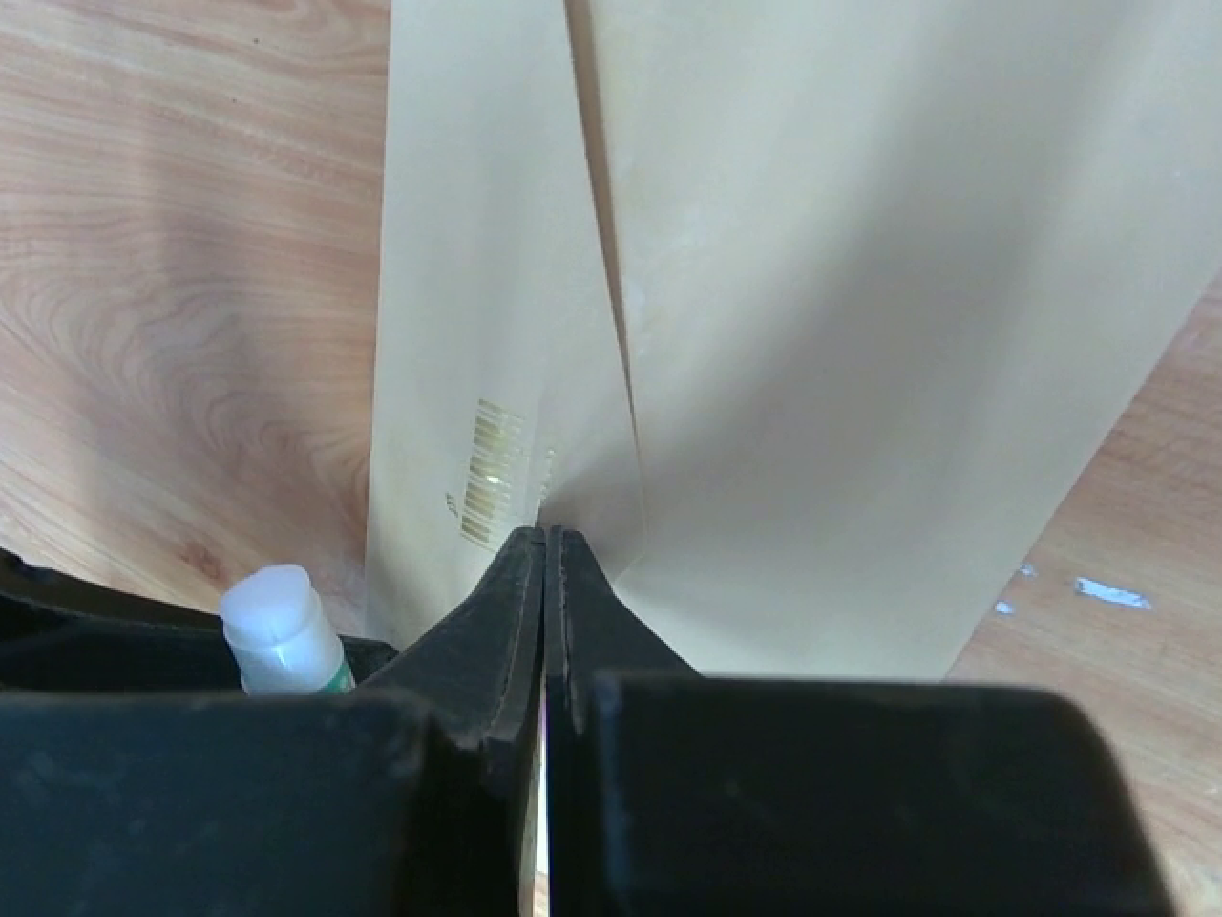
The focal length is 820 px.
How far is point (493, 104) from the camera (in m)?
0.121
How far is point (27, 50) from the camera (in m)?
0.163
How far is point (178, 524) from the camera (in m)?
0.215
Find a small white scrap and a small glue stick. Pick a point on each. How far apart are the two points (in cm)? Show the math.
Small white scrap: pixel (1091, 587), depth ~ 11.2 cm
Small glue stick: pixel (287, 648), depth ~ 14.7 cm
Difference in the image plane ~ 12.2 cm
Depth difference = 14.7 - 11.2 = 3.5 cm
Distance = sqrt(difference in the image plane**2 + depth difference**2) = sqrt(12.2**2 + 3.5**2) = 12.7 cm
